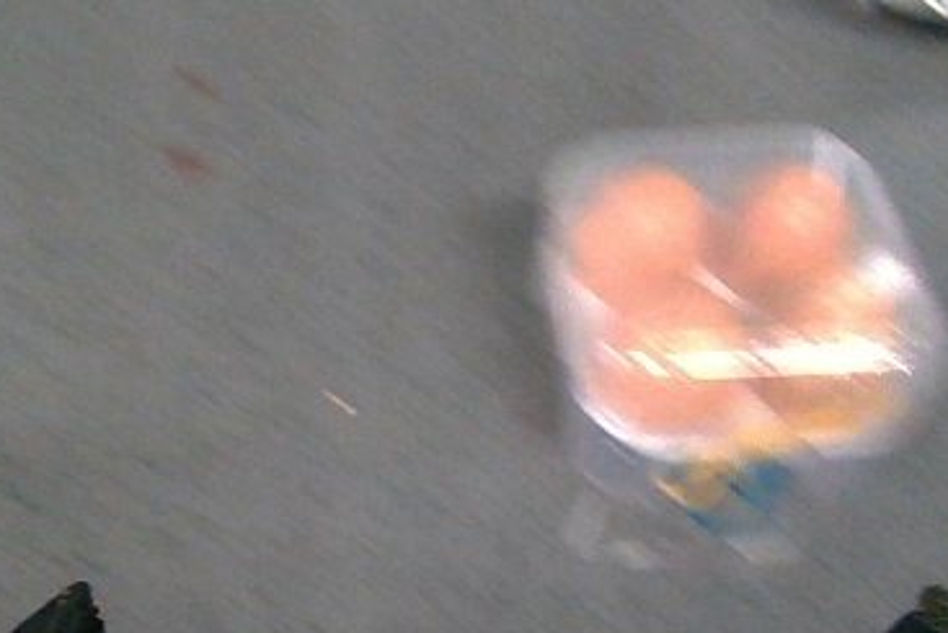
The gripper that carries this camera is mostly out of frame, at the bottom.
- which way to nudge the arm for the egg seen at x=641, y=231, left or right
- Right
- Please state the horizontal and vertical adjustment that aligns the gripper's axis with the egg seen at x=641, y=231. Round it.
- Right by 0.06 m / down by 0.04 m
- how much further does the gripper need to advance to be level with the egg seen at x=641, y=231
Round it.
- About 0.21 m
